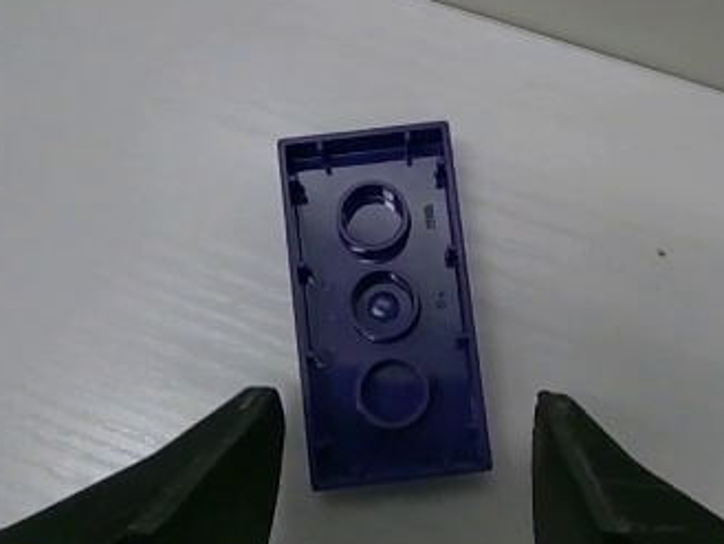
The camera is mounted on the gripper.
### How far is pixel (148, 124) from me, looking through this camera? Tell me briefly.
Approximately 6.9 inches.

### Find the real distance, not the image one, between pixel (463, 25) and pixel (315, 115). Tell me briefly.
Best guess: 1.4 inches.

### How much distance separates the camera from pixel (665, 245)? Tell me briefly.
6.4 inches from the camera.

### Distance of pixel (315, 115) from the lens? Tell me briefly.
Estimated at 6.8 inches.

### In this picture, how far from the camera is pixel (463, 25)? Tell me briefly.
6.9 inches or so.

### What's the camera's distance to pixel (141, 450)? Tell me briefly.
Depth: 6.4 inches.

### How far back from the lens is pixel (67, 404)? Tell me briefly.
That's 6.5 inches.

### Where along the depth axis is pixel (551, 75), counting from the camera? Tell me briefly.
6.7 inches, roughly.

